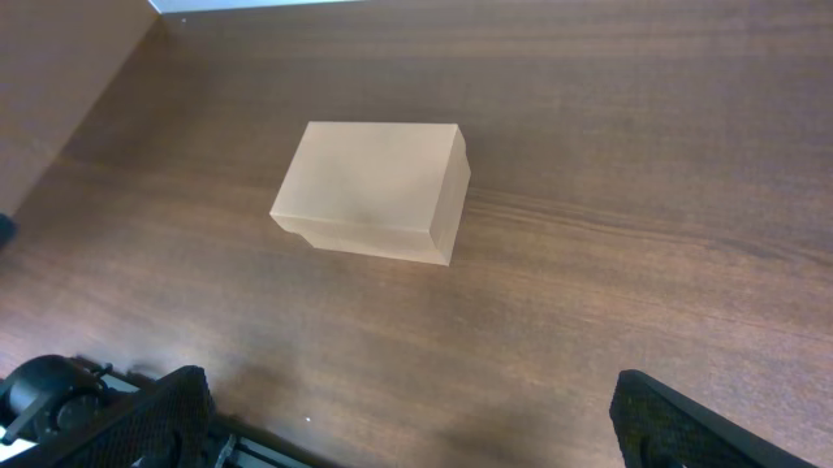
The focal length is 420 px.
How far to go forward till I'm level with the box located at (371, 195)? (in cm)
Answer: About 35.7 centimetres
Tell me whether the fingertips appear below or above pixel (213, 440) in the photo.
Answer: Above
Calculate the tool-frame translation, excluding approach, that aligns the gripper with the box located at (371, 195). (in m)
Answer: Left 0.047 metres; down 0.081 metres
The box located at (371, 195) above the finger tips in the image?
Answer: Yes
